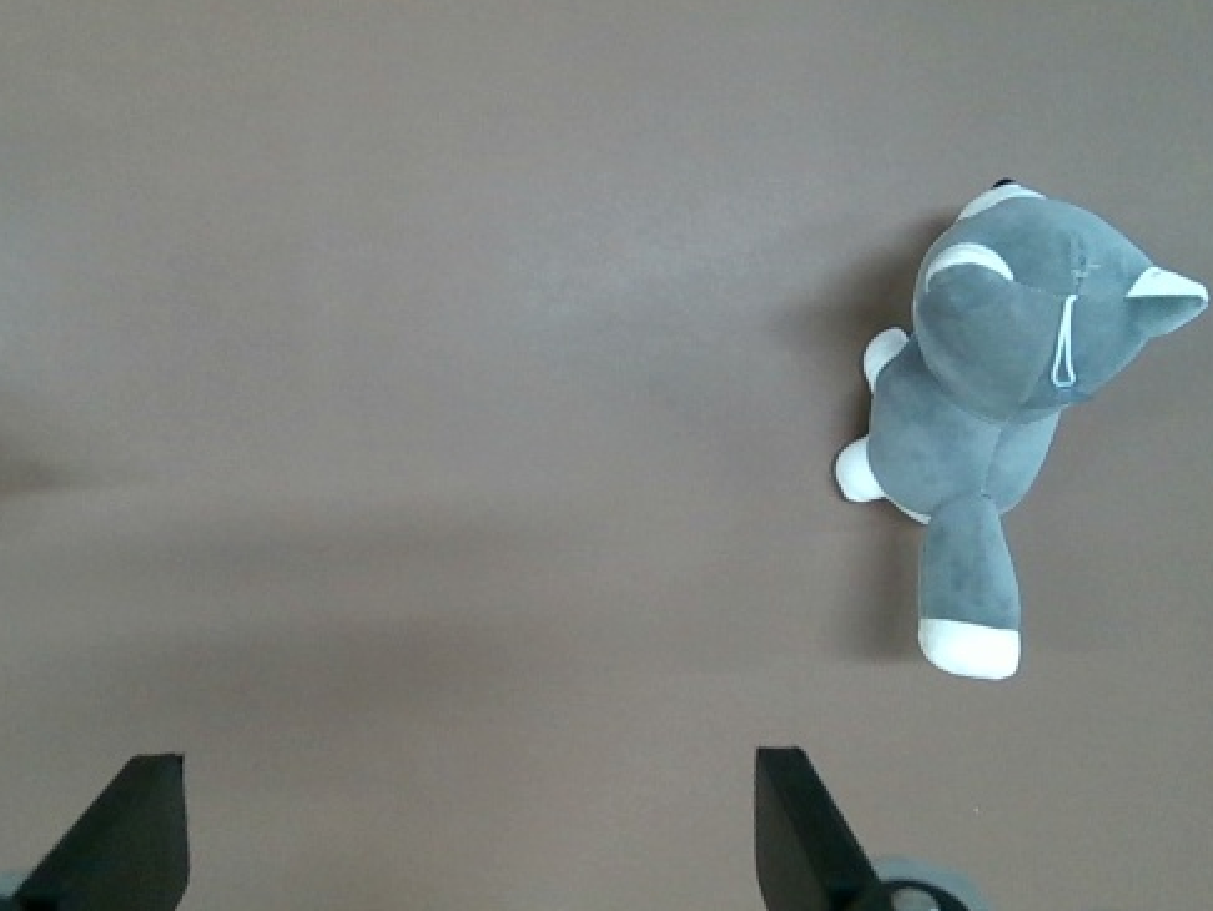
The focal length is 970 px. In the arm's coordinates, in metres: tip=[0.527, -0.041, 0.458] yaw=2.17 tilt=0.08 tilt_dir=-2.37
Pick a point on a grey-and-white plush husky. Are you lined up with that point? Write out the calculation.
Grey-and-white plush husky: at (1004, 415)
Spot straight below the gripper: (523, 484)
Gap right in the picture ≈ 0.260 m
Gap up in the picture ≈ 0.044 m
Picture right, in the arm's axes = (cos(yaw), sin(yaw)) = (cos(2.17), sin(2.17)) = (-0.564, 0.826)
Picture up, in the arm's axes = (-sin(yaw), cos(yaw)) = (-0.826, -0.564)
Move = gap right * picture right + gap up * picture up = 0.260 * (-0.564, 0.826) + 0.044 * (-0.826, -0.564) = (-0.183, 0.190) m
Goal = tip + move = (0.527, -0.041) + (-0.183, 0.190) = (0.344, 0.149) m
Distance to move = sqrt((-0.183)^2 + 0.190^2) = 0.264 m
Lined up (within 0.02 m)? 0.264 >= 0.02, so no
